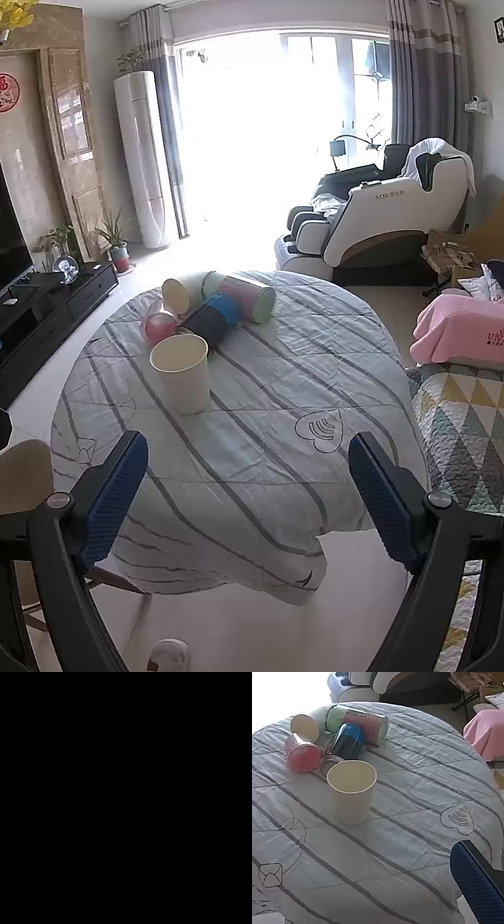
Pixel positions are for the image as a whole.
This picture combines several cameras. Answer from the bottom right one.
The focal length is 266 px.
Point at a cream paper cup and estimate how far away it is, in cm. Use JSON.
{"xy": [352, 797], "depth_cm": 36.9}
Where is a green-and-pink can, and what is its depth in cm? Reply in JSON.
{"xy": [360, 722], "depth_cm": 55.7}
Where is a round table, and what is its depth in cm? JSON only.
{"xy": [388, 862], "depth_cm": 36.4}
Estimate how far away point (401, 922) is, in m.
0.335
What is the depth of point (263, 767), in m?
0.540
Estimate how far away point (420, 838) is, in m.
0.391
